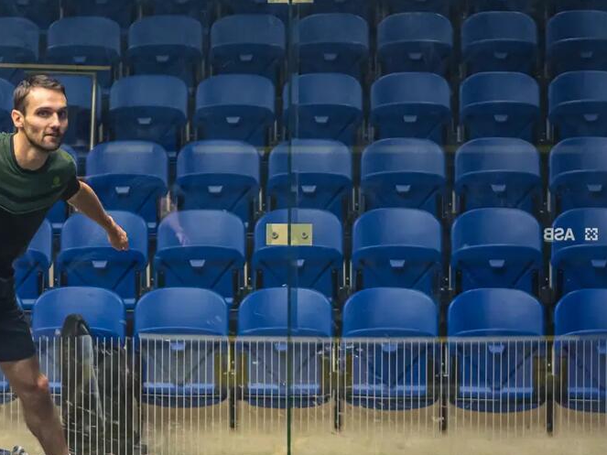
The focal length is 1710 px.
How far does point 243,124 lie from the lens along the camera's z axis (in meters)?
6.05

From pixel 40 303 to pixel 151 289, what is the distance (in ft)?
1.35

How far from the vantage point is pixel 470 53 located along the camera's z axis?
6.04m

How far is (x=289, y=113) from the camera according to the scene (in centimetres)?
603

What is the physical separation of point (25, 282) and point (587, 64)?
2105 mm

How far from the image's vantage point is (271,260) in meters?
5.97

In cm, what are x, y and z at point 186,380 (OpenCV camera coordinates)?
(-41, 53, 592)

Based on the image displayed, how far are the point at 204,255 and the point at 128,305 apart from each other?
0.32 m

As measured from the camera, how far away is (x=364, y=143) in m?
6.01

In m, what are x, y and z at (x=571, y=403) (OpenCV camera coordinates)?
(0.90, 0.59, 5.79)

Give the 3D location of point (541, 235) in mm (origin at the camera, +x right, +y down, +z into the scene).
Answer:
(815, 29, 5941)

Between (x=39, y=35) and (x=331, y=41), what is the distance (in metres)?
1.04

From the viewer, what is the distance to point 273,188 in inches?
237

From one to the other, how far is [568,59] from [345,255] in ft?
3.35

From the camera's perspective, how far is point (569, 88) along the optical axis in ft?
19.4

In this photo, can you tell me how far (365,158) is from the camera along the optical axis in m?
6.00

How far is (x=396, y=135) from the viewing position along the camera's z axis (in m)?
6.02

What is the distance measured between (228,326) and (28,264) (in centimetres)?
76
